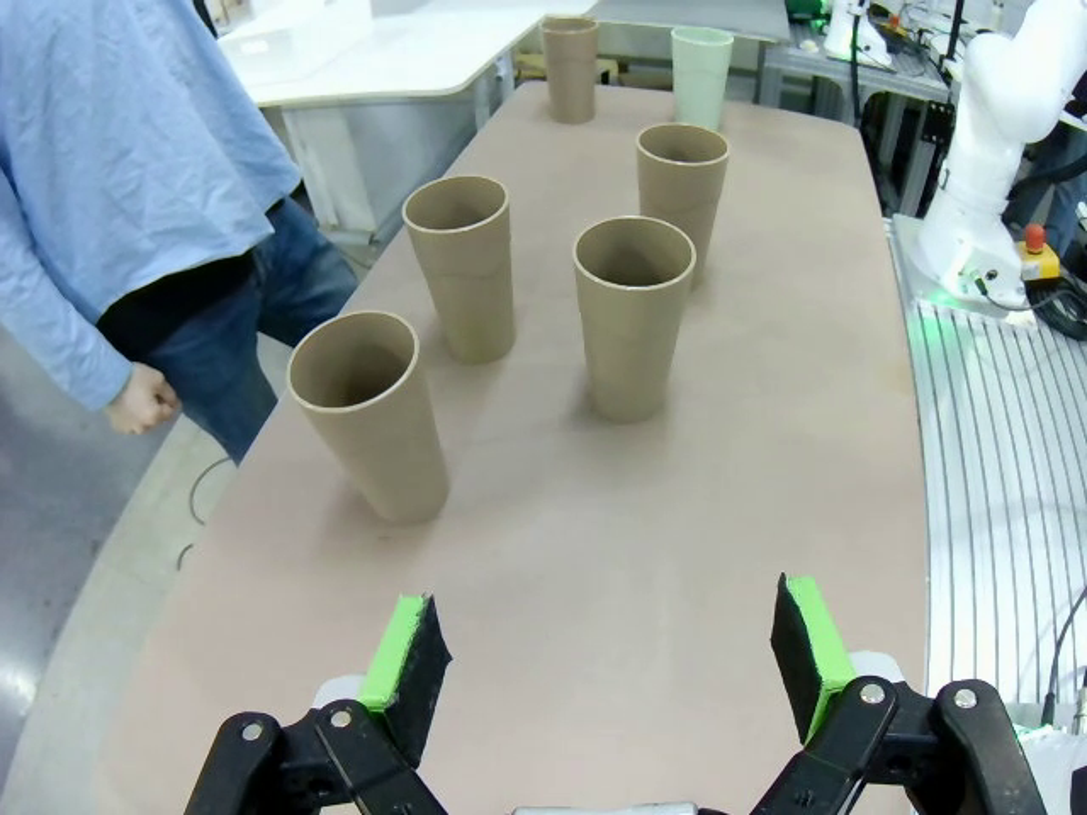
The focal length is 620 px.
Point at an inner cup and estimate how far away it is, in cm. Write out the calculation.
Pixel: (352, 357)
Endpoints: (289, 385), (415, 334)
Apparent size = √((415 − 289)² + (385 − 334)²) = 136 px
True size ≈ 8.8 cm
Depth = focal length × true size ÷ apparent size = 620 × 8.8 ÷ 136 = 40.1 cm
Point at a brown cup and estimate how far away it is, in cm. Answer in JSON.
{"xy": [692, 199], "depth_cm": 53.5}
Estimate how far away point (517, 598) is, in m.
0.436
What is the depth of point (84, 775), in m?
1.072
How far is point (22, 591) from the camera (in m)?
1.394
